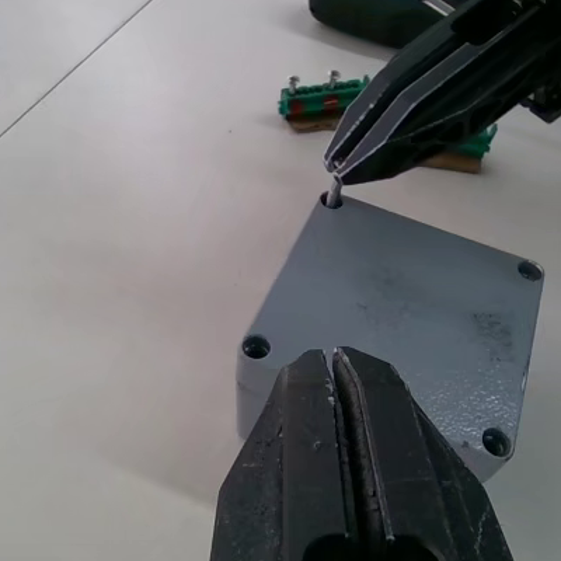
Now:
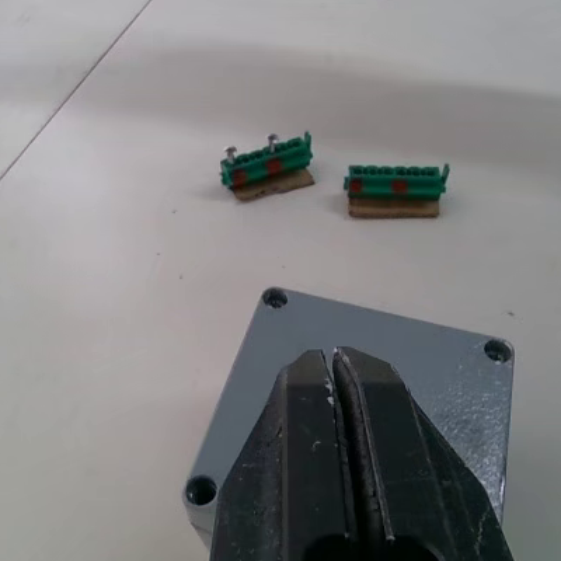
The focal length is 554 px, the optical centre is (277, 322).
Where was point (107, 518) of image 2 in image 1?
[149, 388]
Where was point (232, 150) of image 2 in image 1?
[294, 80]
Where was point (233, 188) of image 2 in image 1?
[289, 118]
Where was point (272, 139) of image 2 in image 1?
[334, 75]
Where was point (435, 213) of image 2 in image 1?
[477, 170]
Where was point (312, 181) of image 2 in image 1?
hidden
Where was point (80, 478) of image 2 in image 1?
[126, 352]
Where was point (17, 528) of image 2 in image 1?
[65, 386]
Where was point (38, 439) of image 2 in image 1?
[89, 314]
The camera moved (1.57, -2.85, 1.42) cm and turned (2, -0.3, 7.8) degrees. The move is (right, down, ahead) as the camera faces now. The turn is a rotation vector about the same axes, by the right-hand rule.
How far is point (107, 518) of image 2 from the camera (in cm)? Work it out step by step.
Same point in image 1: (149, 388)
Lens distortion: small
Without the rotation = (149, 388) rotated by (-2, 0.3, -7.8) degrees = (163, 424)
Parallax in y = 424 - 518 = -94 px
Pixels from centre = 424 - 322 = 102 px
Depth = (focal length * move down - pixels from centre * move ahead) / parallax = (554 * (-2.85) - 102 * 1.42) / (-94) = (-1578.9 - 144.84) / (-94) = -1723.74 / (-94) = 18.3 cm
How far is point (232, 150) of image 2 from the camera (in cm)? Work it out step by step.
Same point in image 1: (294, 80)
Lens distortion: small
Without the rotation = (294, 80) rotated by (-2, 0.3, -7.8) degrees = (265, 102)
Parallax in y = 102 - 150 = -48 px
Pixels from centre = 102 - 322 = -220 px
Depth = (focal length * move down - pixels from centre * move ahead) / parallax = (554 * (-2.85) - (-220) * 1.42) / (-48) = (-1578.9 - (-312.4)) / (-48) = -1266.5 / (-48) = 26.4 cm
